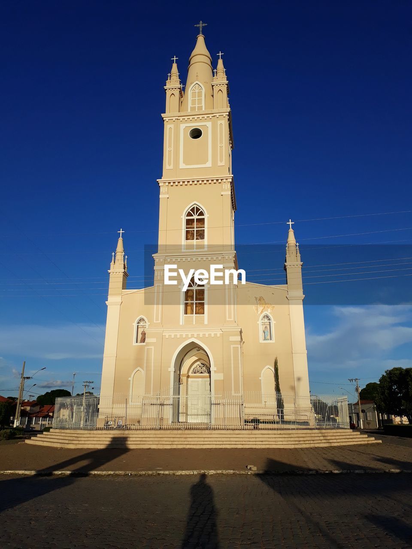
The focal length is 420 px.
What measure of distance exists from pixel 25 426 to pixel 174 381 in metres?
35.7

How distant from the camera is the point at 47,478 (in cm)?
1216

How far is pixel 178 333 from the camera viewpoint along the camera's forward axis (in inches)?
1001

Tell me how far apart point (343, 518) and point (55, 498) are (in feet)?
19.3

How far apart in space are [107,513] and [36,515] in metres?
1.19

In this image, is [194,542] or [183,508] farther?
[183,508]

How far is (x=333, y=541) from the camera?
226 inches

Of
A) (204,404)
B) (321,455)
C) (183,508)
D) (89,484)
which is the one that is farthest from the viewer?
(204,404)

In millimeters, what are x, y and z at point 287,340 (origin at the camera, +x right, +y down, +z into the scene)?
(5593, 4507, 28859)

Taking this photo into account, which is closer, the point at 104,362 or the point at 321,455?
the point at 321,455

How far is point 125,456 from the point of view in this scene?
16.0 m

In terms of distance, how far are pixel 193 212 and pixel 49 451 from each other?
1690cm

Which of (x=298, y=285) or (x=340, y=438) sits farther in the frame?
(x=298, y=285)

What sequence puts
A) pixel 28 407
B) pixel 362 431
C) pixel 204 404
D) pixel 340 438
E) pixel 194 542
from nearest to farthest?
pixel 194 542
pixel 340 438
pixel 204 404
pixel 362 431
pixel 28 407

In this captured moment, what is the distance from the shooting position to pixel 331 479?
11469 mm

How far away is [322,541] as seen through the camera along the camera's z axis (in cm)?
577

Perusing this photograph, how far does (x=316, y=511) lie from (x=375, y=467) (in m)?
6.75

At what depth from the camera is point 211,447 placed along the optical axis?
59.9 ft

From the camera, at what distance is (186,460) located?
48.6ft

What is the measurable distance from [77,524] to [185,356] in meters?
20.4

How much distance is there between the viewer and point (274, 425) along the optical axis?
874 inches

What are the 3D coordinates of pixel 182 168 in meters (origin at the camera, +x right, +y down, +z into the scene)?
(-1.66, -7.36, 29.34)

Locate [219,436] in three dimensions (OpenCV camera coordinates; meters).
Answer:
(0.59, 7.31, 18.98)
